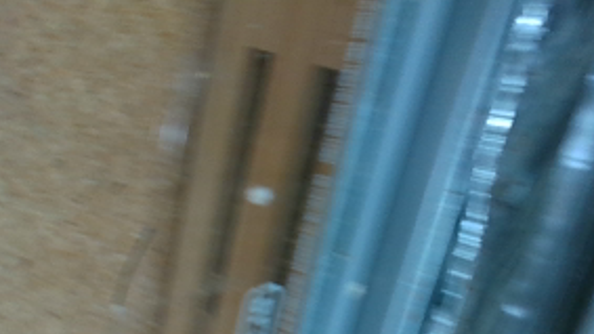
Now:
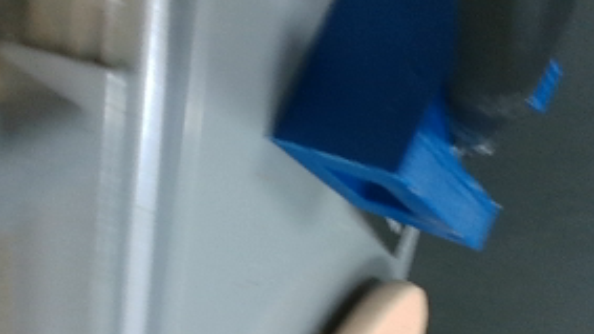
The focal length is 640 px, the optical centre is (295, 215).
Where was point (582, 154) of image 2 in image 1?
out of view
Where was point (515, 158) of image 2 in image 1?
out of view
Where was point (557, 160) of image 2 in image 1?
out of view
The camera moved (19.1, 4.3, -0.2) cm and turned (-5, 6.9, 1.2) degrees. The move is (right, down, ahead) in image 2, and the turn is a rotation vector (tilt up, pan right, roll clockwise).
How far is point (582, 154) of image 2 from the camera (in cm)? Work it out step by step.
Match in image 1: out of view, so can't triangulate
Depth ≈ 38.8 cm
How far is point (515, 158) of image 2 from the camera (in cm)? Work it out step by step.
Match in image 1: out of view, so can't triangulate
Depth ≈ 40.9 cm
